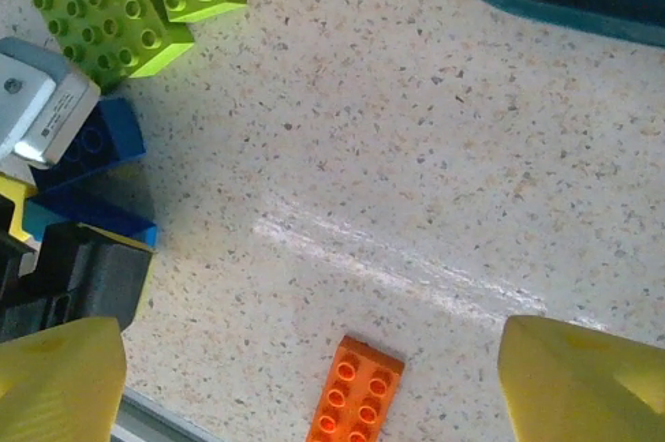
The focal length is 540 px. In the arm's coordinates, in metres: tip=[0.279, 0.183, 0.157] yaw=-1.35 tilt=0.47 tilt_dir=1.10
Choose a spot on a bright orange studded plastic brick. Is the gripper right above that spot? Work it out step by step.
Bright orange studded plastic brick: at (362, 378)
Spot straight below the gripper: (435, 172)
Error right in the image: about -0.030 m
Error up in the image: about -0.100 m
Image right, in the arm's axes = (cos(yaw), sin(yaw)) = (cos(-1.35), sin(-1.35)) = (0.219, -0.976)
Image up, in the arm's axes = (-sin(yaw), cos(yaw)) = (0.976, 0.219)
Move = error right * image right + error up * image up = -0.030 * (0.219, -0.976) + (-0.100) * (0.976, 0.219) = (-0.104, 0.007) m
Target = tip + move = (0.279, 0.183) + (-0.104, 0.007) = (0.175, 0.190) m
Length of the move = sqrt((-0.104)^2 + 0.007^2) = 0.104 m
Lined up (within 0.02 m)? 0.104 >= 0.02, so no
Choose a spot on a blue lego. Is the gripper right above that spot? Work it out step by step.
Blue lego: at (68, 203)
Spot straight below the gripper: (435, 172)
Error right in the image: about -0.192 m
Error up in the image: about -0.028 m
Image right, in the arm's axes = (cos(yaw), sin(yaw)) = (cos(-1.35), sin(-1.35)) = (0.219, -0.976)
Image up, in the arm's axes = (-sin(yaw), cos(yaw)) = (0.976, 0.219)
Move = error right * image right + error up * image up = -0.192 * (0.219, -0.976) + (-0.028) * (0.976, 0.219) = (-0.069, 0.181) m
Target = tip + move = (0.279, 0.183) + (-0.069, 0.181) = (0.210, 0.364) m
Length of the move = sqrt((-0.069)^2 + 0.181^2) = 0.194 m
Lined up (within 0.02 m)? 0.194 >= 0.02, so no
